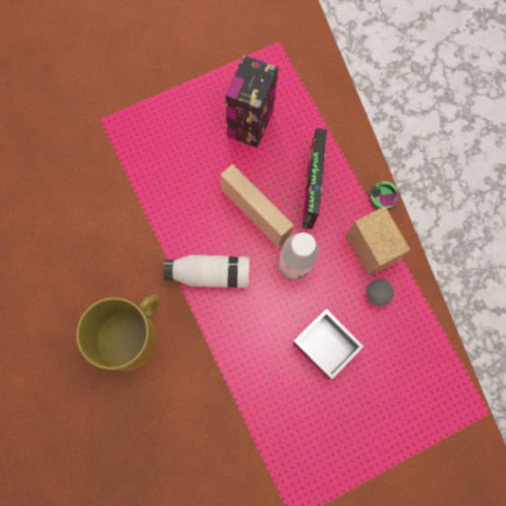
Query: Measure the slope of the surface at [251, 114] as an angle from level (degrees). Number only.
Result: 90
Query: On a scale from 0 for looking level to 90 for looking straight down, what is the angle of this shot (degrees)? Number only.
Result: 76
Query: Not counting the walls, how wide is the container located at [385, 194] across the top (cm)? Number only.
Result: 3.5
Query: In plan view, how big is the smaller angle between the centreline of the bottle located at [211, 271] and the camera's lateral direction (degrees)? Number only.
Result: 2
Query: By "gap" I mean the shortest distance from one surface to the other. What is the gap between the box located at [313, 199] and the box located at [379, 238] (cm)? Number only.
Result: 5.0
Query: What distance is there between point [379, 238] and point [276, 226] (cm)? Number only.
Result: 14.1
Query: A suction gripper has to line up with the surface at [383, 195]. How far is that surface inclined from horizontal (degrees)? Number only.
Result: 0
